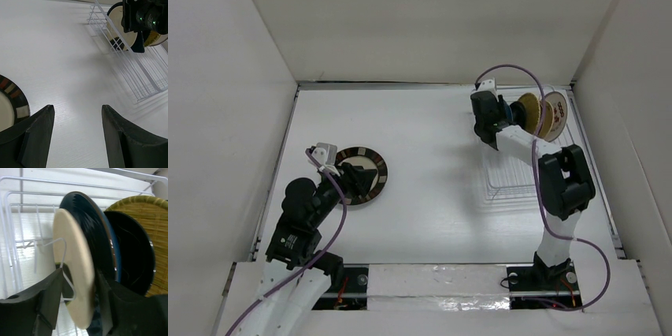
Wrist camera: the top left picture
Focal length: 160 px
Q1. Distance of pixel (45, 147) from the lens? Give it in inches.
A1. 4.6

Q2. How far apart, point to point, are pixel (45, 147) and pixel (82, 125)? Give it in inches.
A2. 12.4

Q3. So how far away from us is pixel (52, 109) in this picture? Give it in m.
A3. 0.146

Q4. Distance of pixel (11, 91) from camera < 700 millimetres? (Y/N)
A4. Y

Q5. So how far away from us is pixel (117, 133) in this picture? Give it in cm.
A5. 8.2

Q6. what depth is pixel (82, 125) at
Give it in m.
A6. 0.425

